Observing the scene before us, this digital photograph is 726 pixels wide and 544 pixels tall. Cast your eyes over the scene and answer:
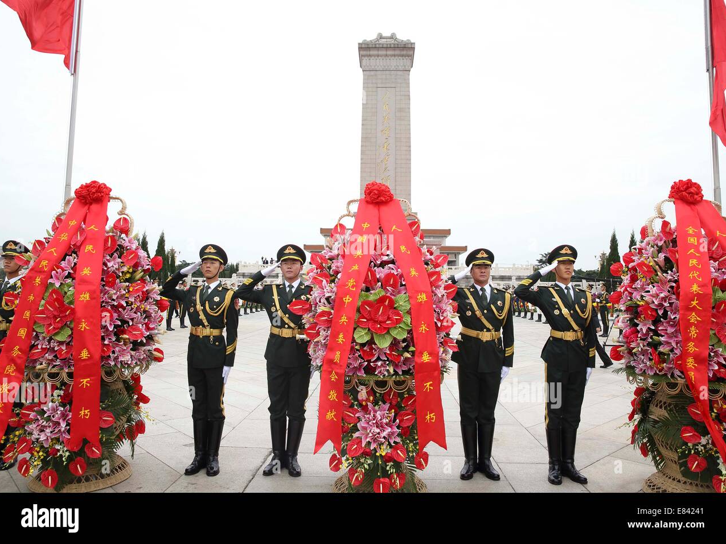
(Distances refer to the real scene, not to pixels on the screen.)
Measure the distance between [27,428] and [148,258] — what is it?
1.52 meters

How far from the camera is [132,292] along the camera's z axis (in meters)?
3.33

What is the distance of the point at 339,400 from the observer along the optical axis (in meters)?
2.82

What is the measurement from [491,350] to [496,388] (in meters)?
0.36

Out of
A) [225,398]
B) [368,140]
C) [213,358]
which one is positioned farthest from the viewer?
[368,140]

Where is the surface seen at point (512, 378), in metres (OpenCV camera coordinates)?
(2.73, 1.94, 7.74)

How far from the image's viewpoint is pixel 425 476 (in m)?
3.57

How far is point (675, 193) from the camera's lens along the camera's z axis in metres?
3.31

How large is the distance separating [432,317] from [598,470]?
232 centimetres

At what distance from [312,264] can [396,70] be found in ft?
83.6

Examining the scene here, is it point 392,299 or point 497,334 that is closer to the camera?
point 392,299

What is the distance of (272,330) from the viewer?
3.78 metres

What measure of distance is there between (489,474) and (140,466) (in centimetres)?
299

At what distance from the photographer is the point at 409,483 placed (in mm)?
2969

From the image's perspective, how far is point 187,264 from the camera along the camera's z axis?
13.4 ft

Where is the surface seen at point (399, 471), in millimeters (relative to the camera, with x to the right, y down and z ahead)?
(249, 1361, 2881)

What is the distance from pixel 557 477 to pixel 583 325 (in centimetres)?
127

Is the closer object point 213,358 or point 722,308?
point 722,308

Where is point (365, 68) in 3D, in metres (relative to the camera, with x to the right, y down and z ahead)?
(0.17, -12.41, 25.73)

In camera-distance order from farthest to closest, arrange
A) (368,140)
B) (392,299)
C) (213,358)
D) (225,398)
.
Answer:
(368,140), (225,398), (213,358), (392,299)

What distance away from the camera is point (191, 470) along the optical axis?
11.6ft
